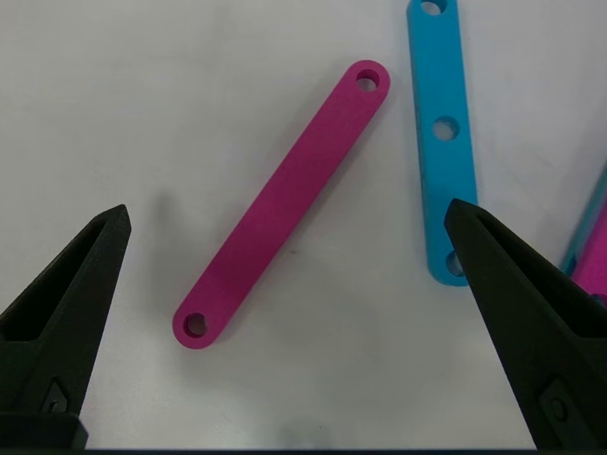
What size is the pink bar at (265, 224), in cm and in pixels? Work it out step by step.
Physical span ≈ 12.8 cm
Endpoints: (182, 343), (379, 65)
Span in pixels = √((379 − 182)² + (343 − 65)²) = 341 px
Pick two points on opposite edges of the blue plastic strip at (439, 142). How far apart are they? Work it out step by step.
Physical span ≈ 1.9 cm
Endpoints: (418, 144), (470, 140)
Span in pixels = √((470 − 418)² + (144 − 140)²) = 52 px
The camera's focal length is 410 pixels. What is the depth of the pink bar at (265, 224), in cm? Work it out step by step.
Depth = focal length × physical span / span in pixels = 410 × 12.8 / 341 = 15.4 cm
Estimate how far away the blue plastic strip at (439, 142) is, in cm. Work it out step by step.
Depth = focal length × physical span / span in pixels = 410 × 1.9 / 52 = 15.0 cm
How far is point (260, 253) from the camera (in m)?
0.149
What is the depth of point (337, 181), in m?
0.161
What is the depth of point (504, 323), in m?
0.096
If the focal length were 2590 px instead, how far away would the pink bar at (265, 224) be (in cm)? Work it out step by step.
Depth = focal length × physical span / span in pixels = 2590 × 12.8 / 341 = 97.2 cm
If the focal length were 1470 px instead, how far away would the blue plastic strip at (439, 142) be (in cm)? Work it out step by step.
Depth = focal length × physical span / span in pixels = 1470 × 1.9 / 52 = 53.7 cm
